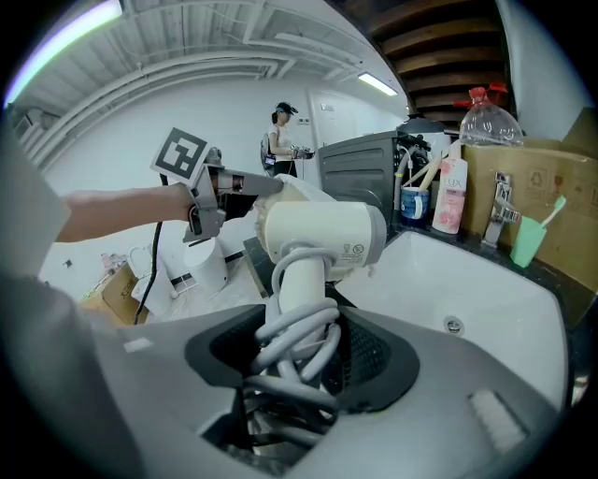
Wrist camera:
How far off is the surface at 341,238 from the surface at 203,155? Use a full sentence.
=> The vector from the surface at 203,155 to the surface at 341,238 has a length of 180 mm.
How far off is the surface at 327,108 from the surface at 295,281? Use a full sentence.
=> The vector from the surface at 295,281 to the surface at 327,108 has a length of 2952 mm.
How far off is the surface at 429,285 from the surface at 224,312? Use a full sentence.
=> The vector from the surface at 224,312 to the surface at 429,285 has a length of 312 mm.
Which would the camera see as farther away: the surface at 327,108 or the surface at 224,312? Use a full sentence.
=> From the camera's viewpoint, the farther of the surface at 327,108 and the surface at 224,312 is the surface at 327,108.
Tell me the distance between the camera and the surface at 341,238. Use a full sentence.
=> The picture puts the surface at 341,238 at a depth of 109 mm.
